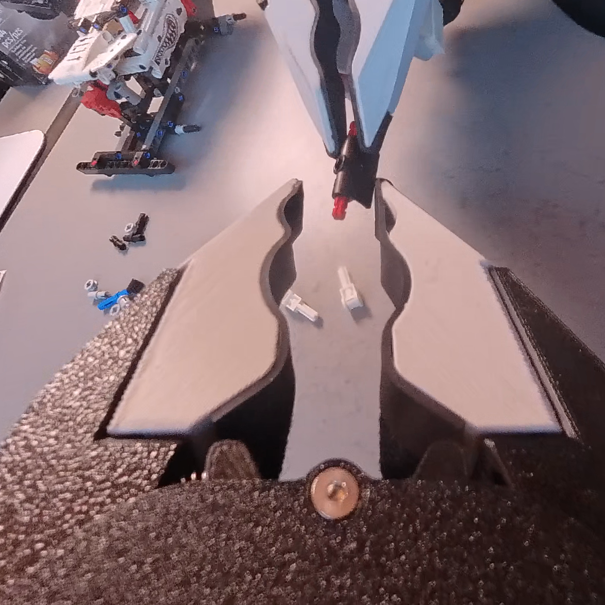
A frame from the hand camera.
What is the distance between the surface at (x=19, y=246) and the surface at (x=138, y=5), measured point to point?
Straight line: 215 millimeters.
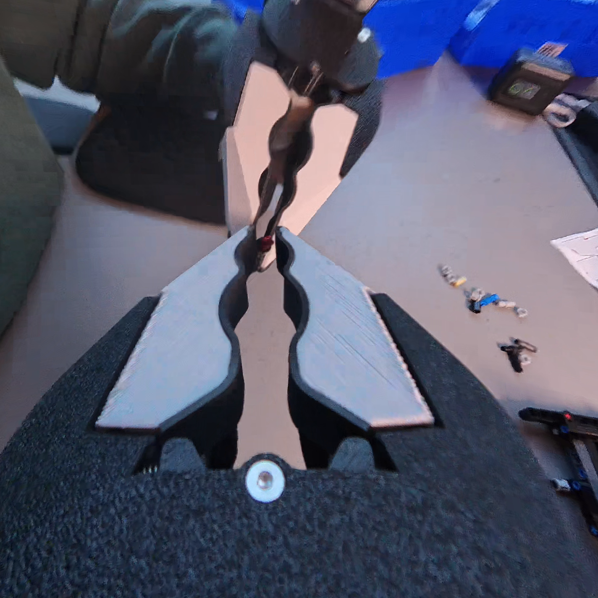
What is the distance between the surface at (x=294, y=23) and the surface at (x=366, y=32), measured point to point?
Straight line: 46 millimeters.
